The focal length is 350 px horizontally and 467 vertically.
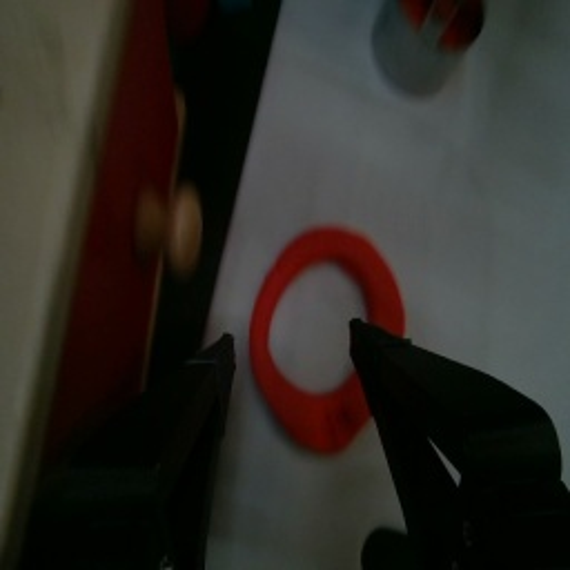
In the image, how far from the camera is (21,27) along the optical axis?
2.99 inches

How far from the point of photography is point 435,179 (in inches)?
8.29

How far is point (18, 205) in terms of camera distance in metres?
0.069

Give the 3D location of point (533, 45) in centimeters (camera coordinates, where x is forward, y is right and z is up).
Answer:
(24.5, 17.7, 12.8)

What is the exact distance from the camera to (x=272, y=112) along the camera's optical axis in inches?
7.81

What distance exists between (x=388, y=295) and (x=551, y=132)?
15.8cm

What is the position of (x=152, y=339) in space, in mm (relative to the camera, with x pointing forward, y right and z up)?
(164, -63, -19)

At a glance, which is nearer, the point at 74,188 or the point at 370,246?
the point at 74,188

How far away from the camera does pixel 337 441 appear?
0.170 m

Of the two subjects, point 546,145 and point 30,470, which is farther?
point 546,145

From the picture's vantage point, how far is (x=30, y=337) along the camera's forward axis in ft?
0.214

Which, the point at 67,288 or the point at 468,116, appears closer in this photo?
the point at 67,288

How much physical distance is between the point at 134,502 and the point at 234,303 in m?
0.110

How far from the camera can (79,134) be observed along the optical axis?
2.92 inches

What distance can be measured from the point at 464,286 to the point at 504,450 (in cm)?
14.5

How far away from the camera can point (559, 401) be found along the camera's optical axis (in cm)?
19.9

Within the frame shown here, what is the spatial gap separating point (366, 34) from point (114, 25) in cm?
18.2

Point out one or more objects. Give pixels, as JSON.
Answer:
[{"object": "ring", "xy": [328, 335]}]
